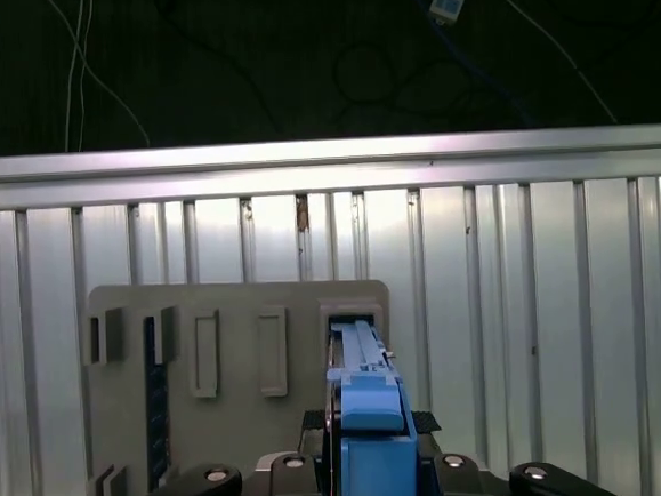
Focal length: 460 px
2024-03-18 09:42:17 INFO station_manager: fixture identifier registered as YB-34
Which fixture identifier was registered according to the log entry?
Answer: YB-34
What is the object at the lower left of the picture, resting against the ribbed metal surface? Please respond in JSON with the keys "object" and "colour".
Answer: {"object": "flat plate with raised rectangular slots", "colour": "grey"}
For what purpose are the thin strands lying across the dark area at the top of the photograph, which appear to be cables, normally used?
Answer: Cables are normally used to carry electrical power or data between devices.
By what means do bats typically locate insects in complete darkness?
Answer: Most insect-eating bats locate their prey by echolocation, emitting calls and listening for the returning echoes.
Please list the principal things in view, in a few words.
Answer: Ribbed metal surface, grey slotted plate, blue part, black gripper, cables.
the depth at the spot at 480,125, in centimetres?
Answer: 116.4
